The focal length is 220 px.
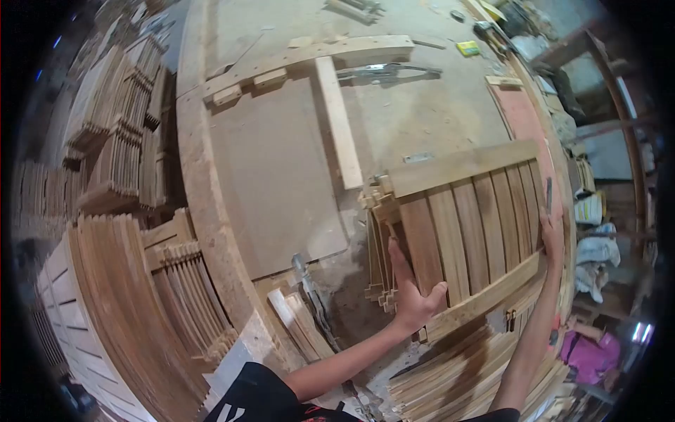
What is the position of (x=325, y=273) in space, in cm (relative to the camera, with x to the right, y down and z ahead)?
(-4.7, 16.0, 55.1)

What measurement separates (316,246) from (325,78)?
46.0 cm

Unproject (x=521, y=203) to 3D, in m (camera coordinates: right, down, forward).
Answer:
(0.380, -0.021, 0.345)

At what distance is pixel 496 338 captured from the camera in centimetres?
48.9

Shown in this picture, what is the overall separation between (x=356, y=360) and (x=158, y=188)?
3.972 ft

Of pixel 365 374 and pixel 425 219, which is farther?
pixel 365 374

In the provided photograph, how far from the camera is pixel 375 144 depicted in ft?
1.89

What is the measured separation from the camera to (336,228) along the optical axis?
55.5 cm

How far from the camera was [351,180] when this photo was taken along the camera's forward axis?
521mm

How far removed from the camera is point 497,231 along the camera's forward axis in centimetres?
33.4

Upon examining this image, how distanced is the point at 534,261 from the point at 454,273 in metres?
0.25

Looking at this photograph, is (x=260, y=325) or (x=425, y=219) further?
(x=260, y=325)

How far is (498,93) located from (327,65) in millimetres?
710

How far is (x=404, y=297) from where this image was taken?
12.89 inches

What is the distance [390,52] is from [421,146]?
13.73 inches

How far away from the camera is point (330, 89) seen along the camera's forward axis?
520mm

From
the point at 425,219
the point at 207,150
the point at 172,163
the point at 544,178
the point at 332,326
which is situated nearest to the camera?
the point at 425,219

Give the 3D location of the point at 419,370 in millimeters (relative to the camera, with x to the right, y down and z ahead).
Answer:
(257, 534, 556)

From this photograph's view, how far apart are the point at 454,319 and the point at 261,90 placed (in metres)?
0.73

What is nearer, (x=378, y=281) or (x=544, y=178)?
(x=378, y=281)

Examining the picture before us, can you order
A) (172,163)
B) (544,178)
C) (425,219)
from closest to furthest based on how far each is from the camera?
(425,219) → (544,178) → (172,163)

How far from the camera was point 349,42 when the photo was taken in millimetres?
526

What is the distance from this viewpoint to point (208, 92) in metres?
0.48
